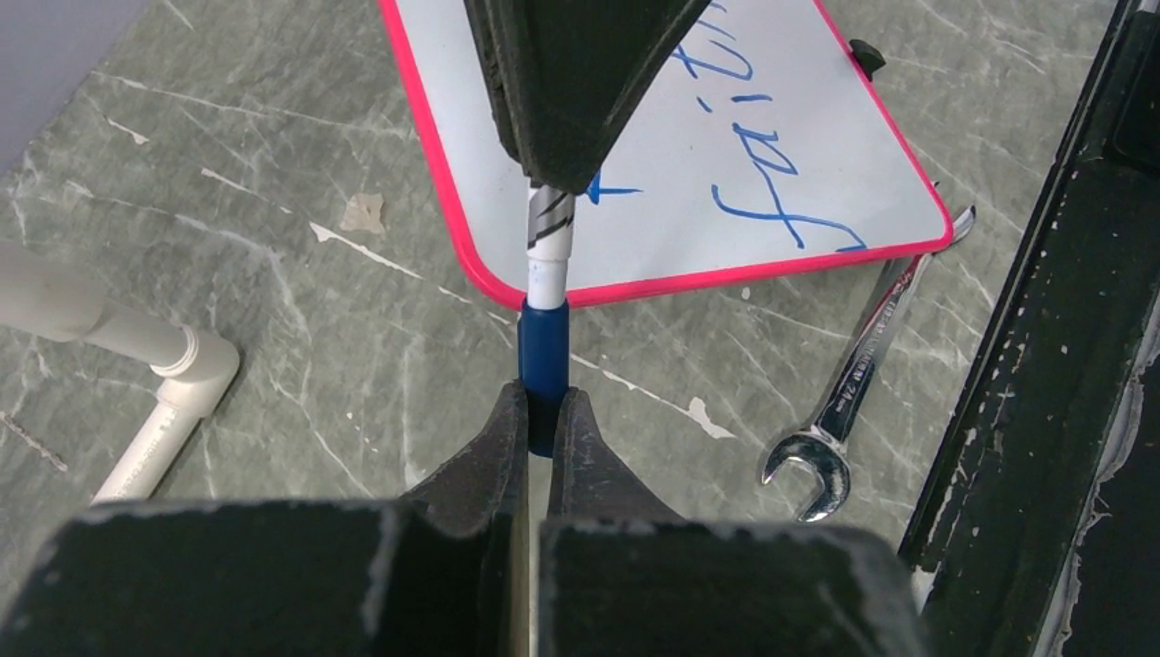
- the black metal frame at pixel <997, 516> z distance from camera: 31 cm
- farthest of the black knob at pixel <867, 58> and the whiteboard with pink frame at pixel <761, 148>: The black knob
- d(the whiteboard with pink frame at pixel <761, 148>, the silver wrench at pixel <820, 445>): 17 cm
